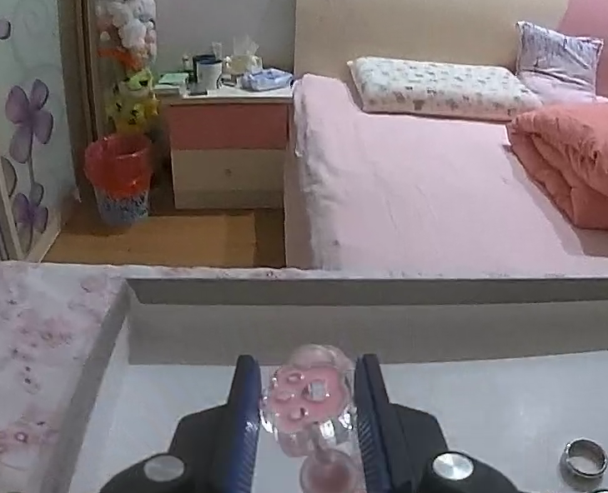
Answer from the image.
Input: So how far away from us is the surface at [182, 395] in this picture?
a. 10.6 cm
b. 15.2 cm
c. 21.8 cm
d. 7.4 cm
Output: c.
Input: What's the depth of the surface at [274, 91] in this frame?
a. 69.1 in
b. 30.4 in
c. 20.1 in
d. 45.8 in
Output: a.
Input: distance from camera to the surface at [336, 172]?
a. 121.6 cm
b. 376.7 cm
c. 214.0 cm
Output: a.
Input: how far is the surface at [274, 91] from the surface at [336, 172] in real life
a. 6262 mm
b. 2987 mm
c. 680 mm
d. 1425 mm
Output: c.
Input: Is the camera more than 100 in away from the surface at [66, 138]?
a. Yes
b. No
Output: b.
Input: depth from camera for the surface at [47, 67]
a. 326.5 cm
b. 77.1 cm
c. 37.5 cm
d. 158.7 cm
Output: d.
